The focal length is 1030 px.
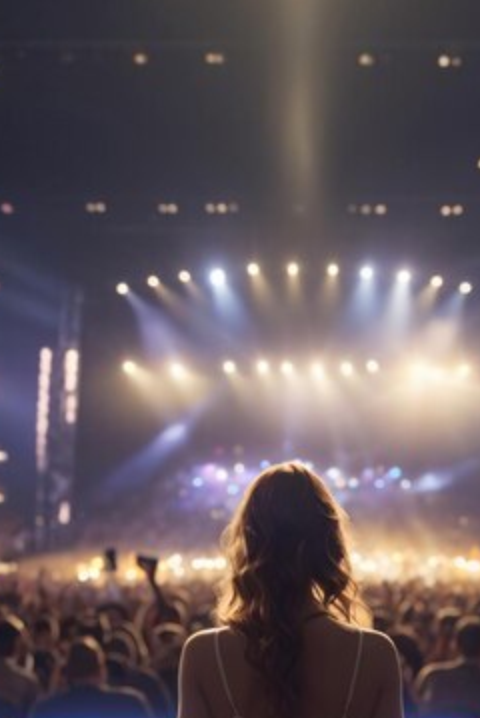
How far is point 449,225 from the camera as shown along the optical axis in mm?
20067

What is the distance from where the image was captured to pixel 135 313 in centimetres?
2747

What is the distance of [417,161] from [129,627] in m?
10.7

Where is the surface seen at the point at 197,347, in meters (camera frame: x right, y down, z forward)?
(-1.17, -0.32, 28.32)

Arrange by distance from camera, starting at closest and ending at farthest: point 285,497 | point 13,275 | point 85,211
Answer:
point 285,497
point 85,211
point 13,275

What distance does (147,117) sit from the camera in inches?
621

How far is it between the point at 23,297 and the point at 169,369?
4.59m

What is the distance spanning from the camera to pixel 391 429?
95.7 ft

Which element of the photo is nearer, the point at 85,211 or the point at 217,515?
the point at 85,211

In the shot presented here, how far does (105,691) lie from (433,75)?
37.3 feet

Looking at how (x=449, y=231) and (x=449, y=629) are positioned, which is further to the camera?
(x=449, y=231)

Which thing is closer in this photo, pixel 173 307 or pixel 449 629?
pixel 449 629

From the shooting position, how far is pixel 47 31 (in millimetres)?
13499

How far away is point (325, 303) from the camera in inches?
1047

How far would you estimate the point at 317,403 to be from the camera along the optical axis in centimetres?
2955

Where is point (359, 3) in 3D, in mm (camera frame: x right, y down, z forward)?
(1457, -4339, 12631)

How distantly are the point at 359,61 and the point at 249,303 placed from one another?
13.3m

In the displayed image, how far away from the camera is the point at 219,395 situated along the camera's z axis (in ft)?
96.1

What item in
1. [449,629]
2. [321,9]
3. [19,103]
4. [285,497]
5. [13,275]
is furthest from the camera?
[13,275]

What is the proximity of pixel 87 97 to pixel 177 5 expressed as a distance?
9.54ft

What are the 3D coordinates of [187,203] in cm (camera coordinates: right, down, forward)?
(-92, -272, 1811)

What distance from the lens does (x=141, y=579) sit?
2176 centimetres

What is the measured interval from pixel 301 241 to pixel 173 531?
12100 mm
